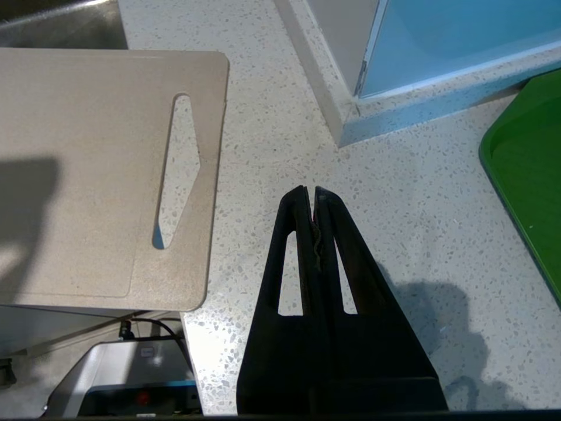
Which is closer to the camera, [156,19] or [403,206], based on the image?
[403,206]

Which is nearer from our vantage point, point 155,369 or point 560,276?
point 560,276

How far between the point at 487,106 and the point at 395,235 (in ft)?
0.56

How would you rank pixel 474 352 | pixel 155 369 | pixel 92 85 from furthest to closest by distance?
pixel 155 369, pixel 92 85, pixel 474 352

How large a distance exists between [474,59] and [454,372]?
25.6 centimetres

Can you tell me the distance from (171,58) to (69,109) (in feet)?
0.37

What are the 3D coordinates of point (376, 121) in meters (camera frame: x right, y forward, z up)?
(0.085, 0.330, 0.079)

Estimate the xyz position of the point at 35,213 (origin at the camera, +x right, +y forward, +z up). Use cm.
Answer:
(-21.9, 33.0, -0.2)

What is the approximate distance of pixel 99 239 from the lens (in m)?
0.32

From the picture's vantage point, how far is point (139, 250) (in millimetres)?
320

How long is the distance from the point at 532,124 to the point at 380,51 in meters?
0.19

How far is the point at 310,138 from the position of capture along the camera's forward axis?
0.36 metres

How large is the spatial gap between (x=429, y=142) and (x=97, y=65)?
342mm

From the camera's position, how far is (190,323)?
0.990 feet

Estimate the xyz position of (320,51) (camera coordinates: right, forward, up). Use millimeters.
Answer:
(36, 334, 142)

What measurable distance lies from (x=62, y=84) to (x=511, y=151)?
0.44 meters

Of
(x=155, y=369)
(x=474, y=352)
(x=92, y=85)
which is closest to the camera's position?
(x=474, y=352)

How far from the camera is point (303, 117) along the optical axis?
1.199 ft

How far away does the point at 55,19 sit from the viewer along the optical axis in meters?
0.73

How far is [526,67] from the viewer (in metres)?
0.33

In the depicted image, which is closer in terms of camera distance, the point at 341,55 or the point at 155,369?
the point at 341,55

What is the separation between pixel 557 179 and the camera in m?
0.34

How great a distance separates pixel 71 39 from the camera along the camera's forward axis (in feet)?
2.37
